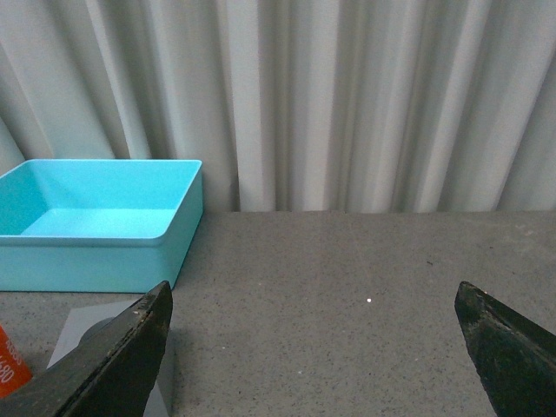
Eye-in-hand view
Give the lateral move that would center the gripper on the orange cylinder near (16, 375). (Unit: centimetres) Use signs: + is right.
-26.3
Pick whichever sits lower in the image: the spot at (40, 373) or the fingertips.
the spot at (40, 373)
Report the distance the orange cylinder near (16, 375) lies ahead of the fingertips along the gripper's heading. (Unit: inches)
5.2
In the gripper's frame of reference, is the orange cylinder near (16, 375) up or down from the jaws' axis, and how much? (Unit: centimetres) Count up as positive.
-23.3
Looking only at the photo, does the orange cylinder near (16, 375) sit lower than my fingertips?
yes
